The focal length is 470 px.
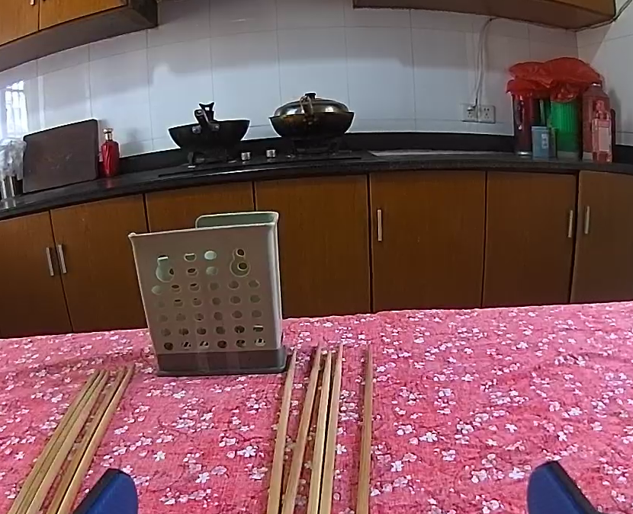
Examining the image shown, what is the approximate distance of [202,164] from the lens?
1746 millimetres

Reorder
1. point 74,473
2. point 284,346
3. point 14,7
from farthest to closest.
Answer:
point 14,7 → point 284,346 → point 74,473

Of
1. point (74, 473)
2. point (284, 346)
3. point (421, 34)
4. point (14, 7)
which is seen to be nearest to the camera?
point (74, 473)

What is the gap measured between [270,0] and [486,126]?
1.153 meters

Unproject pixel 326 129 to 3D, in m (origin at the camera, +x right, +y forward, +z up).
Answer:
(0.033, 1.730, 0.484)

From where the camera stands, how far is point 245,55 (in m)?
1.976

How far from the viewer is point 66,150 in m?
1.966

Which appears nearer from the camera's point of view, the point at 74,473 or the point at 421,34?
the point at 74,473

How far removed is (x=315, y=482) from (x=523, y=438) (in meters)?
0.157

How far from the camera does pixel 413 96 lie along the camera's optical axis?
2039 millimetres

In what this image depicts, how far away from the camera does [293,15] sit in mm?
1945

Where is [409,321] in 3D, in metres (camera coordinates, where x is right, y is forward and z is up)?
(0.109, 0.542, -0.075)

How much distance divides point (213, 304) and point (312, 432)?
15.2 centimetres

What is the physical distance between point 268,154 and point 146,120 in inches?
29.19

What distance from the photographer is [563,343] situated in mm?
463

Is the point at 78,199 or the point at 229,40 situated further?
the point at 229,40

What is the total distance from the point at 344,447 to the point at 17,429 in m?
0.291

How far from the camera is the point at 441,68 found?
2011 mm

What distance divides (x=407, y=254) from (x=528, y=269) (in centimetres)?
48.0

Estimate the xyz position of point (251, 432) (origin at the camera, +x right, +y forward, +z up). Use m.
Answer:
(-0.050, 0.335, -0.131)

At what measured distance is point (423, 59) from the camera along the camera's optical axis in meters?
2.003

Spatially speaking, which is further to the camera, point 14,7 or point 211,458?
point 14,7

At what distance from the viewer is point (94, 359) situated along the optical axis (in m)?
0.472
